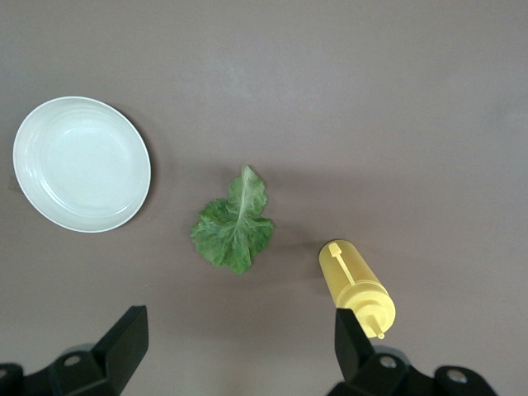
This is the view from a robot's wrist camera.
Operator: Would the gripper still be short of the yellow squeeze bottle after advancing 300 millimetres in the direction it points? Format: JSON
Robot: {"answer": false}
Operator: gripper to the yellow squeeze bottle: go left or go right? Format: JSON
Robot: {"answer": "right"}
